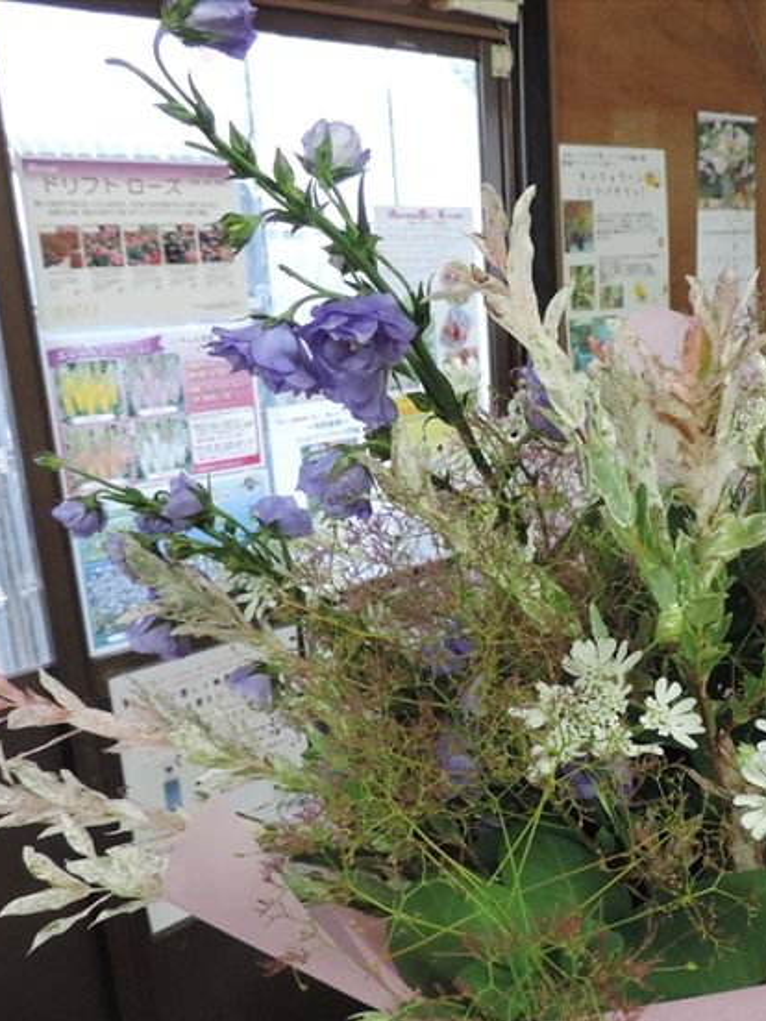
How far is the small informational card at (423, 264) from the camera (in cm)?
200.4
